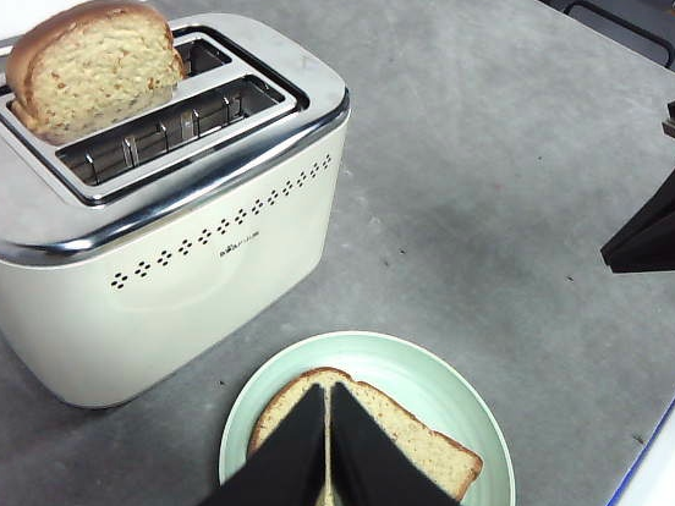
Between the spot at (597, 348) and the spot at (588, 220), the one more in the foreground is the spot at (597, 348).
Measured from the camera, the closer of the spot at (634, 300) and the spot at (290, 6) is the spot at (634, 300).
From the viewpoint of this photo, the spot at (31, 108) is 0.313 meters away.
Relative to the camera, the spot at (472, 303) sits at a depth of 0.515 meters.
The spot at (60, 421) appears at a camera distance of 0.388 meters.
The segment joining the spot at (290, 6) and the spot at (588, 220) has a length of 0.533 meters.
